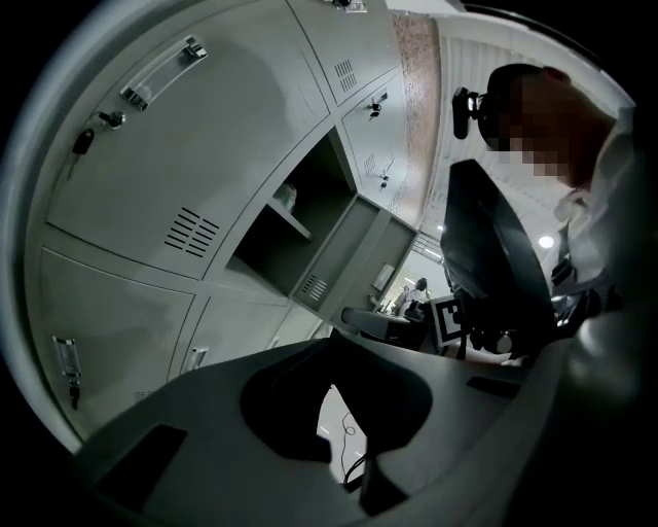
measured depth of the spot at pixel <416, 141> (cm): 177.7
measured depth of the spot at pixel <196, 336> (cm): 25.5
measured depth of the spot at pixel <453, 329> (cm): 16.3
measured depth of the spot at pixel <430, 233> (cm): 521.9
